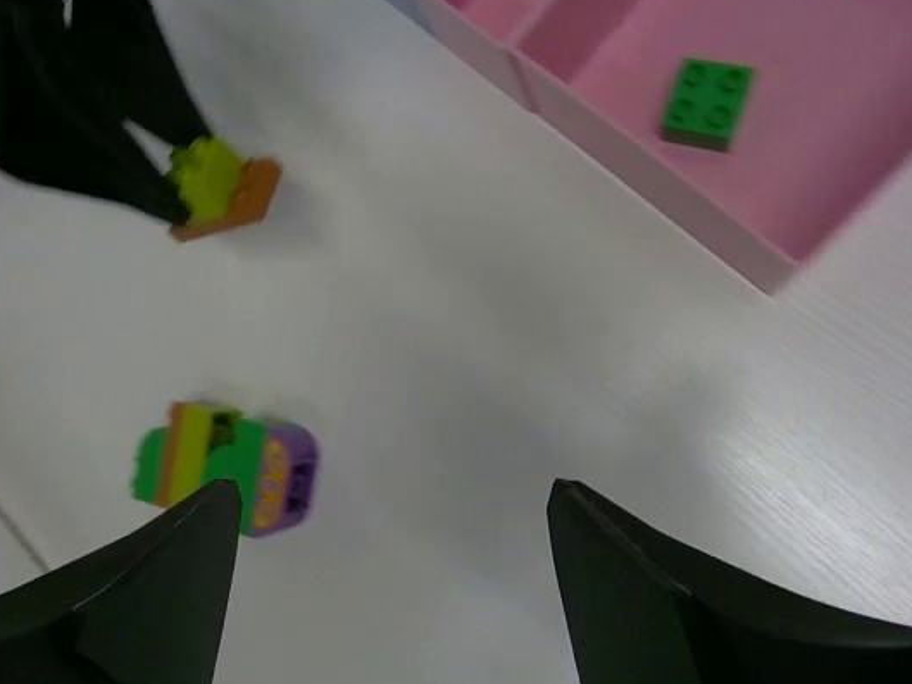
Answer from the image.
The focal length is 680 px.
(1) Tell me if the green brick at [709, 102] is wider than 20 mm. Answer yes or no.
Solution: Yes.
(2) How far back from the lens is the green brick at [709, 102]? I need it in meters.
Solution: Approximately 0.300 m.
